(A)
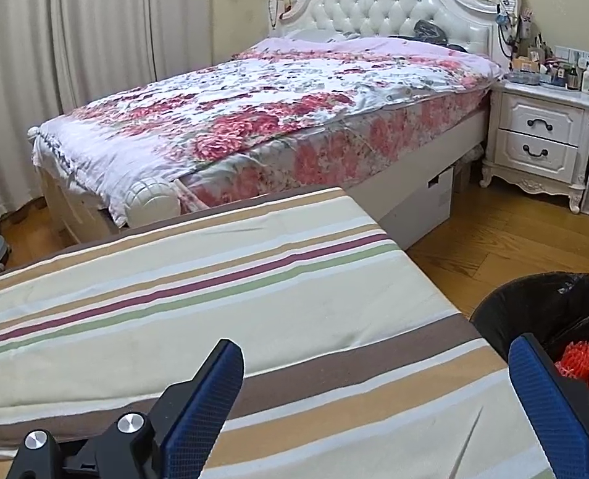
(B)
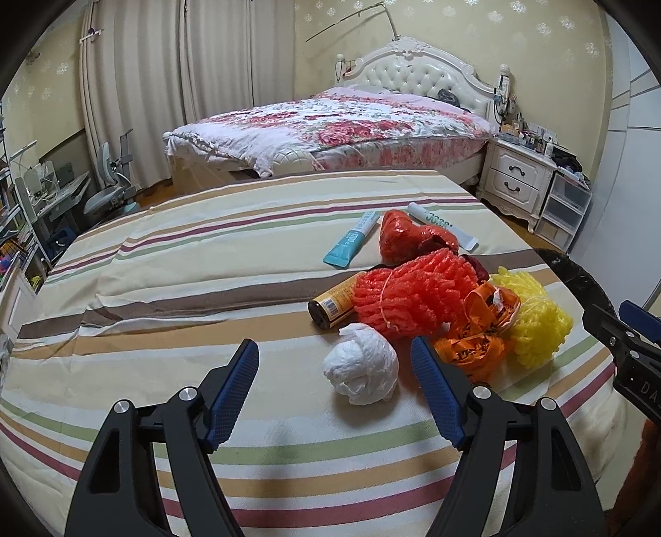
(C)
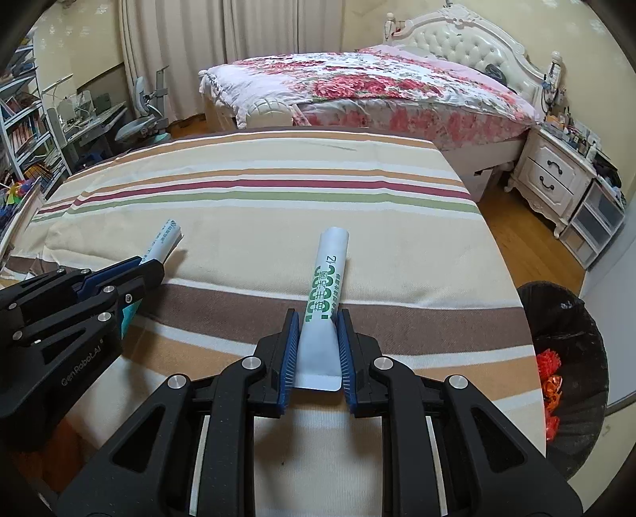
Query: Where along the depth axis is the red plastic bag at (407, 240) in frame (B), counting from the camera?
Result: 20 cm
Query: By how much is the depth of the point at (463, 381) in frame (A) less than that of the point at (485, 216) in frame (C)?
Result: 92 cm
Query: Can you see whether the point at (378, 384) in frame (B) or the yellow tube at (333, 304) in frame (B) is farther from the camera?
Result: the yellow tube at (333, 304) in frame (B)
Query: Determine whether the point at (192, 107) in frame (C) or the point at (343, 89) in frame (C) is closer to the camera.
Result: the point at (343, 89) in frame (C)
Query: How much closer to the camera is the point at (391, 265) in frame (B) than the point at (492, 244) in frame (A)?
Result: 113 cm
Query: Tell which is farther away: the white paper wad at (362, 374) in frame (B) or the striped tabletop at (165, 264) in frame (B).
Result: the striped tabletop
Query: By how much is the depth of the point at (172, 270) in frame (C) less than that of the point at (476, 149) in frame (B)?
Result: 110 cm
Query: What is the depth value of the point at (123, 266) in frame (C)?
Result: 12 cm
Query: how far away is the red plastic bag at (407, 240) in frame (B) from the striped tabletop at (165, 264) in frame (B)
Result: 25 cm
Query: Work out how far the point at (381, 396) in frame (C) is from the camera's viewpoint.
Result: 7 cm
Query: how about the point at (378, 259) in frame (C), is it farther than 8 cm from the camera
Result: yes
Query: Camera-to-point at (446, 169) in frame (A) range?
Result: 141 cm
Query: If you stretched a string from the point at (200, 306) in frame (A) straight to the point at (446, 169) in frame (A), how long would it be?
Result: 133 cm
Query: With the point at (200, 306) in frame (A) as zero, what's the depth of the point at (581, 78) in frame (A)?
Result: 103 cm
